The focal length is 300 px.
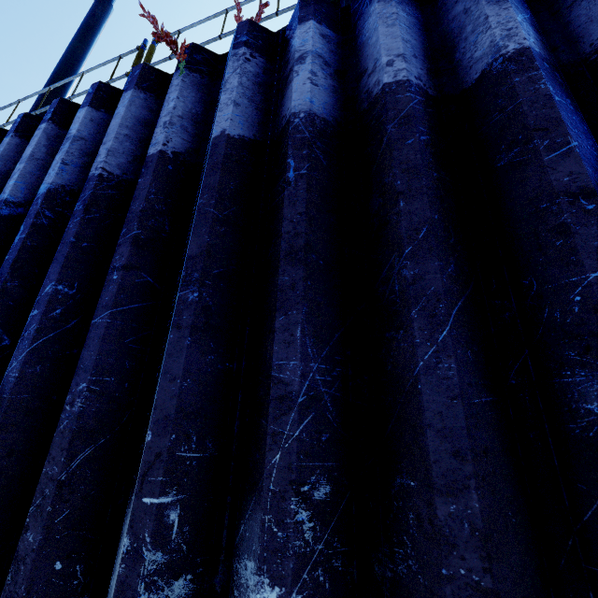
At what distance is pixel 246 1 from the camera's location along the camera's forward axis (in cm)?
313

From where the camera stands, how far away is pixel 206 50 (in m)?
2.42

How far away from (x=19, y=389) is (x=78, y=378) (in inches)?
16.6

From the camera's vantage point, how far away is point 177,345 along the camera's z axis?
1270mm

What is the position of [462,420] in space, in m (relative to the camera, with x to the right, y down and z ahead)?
(0.47, 0.35, 0.85)

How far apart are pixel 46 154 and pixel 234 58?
6.17 feet

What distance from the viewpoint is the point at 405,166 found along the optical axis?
1258 mm

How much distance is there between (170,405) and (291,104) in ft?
5.47

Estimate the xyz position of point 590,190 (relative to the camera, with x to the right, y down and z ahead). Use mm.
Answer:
(960, -358, 983)

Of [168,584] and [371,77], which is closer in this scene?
[168,584]

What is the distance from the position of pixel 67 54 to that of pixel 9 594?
8074 mm

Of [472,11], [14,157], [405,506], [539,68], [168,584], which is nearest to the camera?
[405,506]

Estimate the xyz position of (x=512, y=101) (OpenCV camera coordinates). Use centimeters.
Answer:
(88, -82, 124)

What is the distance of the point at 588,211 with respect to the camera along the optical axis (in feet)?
3.15

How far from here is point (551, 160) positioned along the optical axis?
1.07 metres

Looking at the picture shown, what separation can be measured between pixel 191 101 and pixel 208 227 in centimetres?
132

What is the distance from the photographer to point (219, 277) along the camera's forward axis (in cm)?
142

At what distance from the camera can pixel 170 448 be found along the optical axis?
3.63 ft

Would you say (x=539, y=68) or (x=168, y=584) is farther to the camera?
(x=539, y=68)

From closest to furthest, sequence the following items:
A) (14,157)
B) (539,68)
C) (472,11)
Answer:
1. (539,68)
2. (472,11)
3. (14,157)

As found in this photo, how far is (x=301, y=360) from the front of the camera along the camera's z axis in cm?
108

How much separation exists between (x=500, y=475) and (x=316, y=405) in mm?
554

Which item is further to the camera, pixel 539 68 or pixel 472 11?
pixel 472 11
